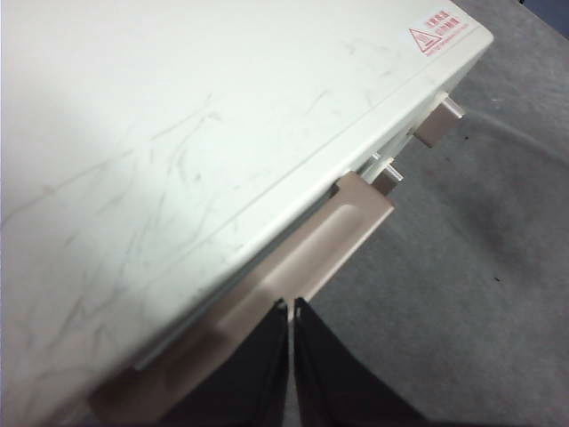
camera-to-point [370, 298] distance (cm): 37.1
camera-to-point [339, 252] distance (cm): 16.1
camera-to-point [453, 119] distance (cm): 26.9
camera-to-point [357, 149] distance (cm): 17.2
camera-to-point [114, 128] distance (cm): 14.5
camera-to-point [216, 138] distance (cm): 15.5
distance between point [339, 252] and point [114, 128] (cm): 9.6
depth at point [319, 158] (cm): 16.4
